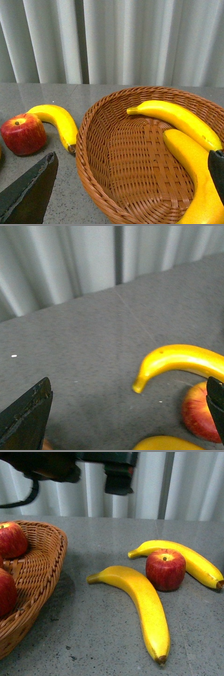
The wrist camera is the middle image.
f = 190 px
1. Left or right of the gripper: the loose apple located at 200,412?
Right, judging by the image.
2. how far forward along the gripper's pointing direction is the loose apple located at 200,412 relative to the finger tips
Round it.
Close to 7 cm.
